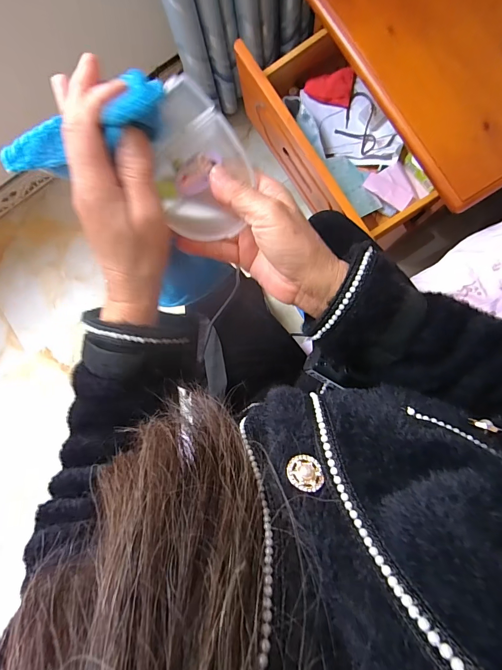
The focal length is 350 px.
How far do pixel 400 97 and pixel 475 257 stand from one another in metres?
0.29

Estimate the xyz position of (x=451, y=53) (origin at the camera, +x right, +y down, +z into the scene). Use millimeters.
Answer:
(316, -445, 558)

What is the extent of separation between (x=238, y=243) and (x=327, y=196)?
15.79 inches

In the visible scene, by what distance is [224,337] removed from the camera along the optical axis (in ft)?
1.77

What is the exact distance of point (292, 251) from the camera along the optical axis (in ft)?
0.79

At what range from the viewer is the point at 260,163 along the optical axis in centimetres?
114.1

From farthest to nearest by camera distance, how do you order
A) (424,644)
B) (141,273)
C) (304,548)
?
(141,273)
(304,548)
(424,644)

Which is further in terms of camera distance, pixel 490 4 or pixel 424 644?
pixel 490 4

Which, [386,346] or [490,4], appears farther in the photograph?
[490,4]

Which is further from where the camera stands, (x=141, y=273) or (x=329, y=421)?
(x=141, y=273)

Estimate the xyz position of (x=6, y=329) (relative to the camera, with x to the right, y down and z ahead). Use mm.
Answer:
(-790, -17, 1143)

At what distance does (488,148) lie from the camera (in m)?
0.55

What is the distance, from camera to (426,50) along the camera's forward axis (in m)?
0.56

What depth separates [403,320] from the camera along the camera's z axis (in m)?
0.25

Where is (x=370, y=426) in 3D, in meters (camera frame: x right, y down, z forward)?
(0.069, 0.053, 0.206)

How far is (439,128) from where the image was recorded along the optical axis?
1.824ft

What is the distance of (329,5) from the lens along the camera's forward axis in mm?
574

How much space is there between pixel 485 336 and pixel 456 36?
1.922 feet

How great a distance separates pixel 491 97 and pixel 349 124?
27.5 cm

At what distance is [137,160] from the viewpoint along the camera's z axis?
0.23 metres

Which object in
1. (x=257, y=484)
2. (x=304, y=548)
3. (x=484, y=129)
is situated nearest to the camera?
(x=304, y=548)

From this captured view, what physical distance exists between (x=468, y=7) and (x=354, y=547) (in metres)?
0.79

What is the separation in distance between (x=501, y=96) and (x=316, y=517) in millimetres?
696
